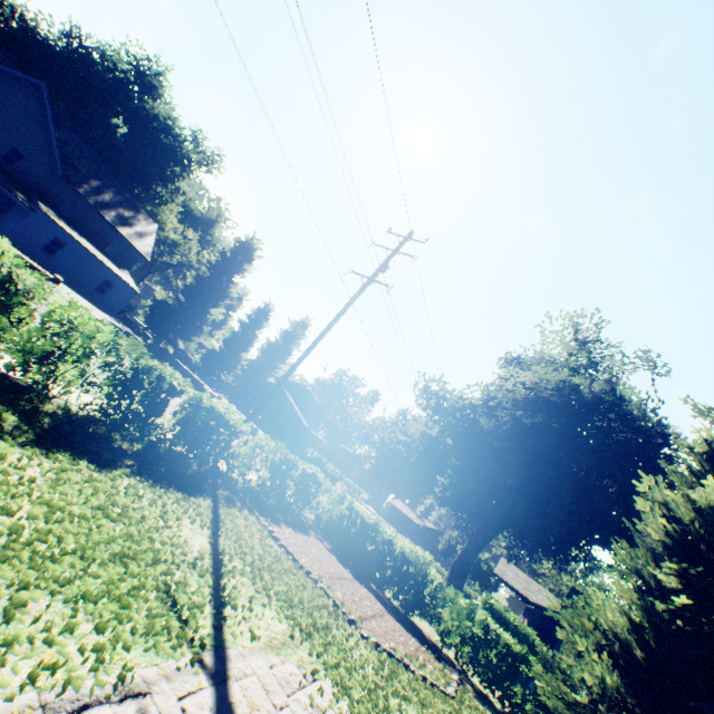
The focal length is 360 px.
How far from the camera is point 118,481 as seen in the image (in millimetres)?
5867

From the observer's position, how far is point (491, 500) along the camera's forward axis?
72.9 feet

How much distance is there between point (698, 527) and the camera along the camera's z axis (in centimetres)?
940

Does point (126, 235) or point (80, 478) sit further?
point (126, 235)

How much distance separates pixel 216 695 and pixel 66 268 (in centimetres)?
3814

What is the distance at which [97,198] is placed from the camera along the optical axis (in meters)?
35.4

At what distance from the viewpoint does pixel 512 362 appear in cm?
3303

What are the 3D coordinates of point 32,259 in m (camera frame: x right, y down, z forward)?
(-26.09, -7.86, 28.73)

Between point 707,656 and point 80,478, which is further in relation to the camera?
point 707,656

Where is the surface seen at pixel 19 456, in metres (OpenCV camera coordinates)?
(-4.39, 1.30, 4.64)

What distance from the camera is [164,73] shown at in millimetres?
47250

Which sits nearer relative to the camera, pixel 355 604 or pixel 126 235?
pixel 355 604

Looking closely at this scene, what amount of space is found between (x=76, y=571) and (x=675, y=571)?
12178 mm

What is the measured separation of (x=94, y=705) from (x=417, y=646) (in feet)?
33.7

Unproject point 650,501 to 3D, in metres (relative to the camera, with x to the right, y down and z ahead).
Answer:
(8.49, 4.17, 10.30)

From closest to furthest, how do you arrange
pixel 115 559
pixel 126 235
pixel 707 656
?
pixel 115 559
pixel 707 656
pixel 126 235

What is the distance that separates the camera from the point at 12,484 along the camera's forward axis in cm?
406

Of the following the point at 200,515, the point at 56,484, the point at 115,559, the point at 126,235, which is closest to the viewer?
the point at 115,559

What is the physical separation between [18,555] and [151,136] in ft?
194

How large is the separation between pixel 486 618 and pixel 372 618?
4671mm

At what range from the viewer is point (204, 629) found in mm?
4340

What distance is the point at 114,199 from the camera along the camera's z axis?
124 feet

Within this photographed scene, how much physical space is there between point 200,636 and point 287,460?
27.7 feet
